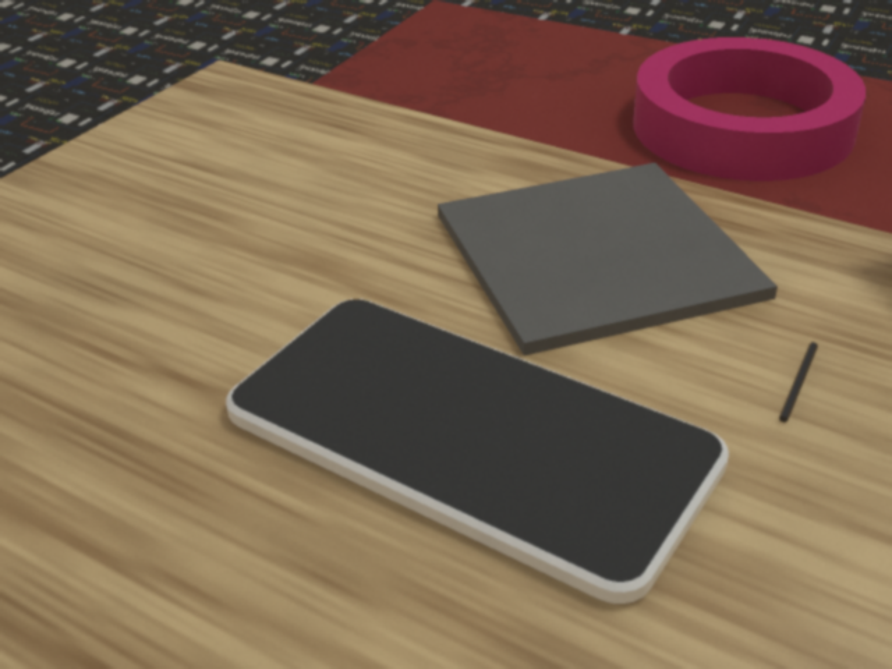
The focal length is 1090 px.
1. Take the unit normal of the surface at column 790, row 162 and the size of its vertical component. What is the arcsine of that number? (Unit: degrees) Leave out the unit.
0
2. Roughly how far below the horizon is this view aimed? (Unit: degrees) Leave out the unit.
38
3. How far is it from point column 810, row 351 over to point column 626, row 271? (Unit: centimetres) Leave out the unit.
8
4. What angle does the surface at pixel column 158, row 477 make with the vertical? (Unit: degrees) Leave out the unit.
90
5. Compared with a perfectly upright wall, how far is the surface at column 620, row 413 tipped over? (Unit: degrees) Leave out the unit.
90
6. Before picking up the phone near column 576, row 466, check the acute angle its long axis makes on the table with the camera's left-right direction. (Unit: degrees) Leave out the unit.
34
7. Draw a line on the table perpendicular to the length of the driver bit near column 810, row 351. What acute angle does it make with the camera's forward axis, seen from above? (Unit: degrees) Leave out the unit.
62
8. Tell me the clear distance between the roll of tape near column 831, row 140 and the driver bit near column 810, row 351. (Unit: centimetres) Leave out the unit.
12
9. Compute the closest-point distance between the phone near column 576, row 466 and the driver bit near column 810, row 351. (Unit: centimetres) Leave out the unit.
3
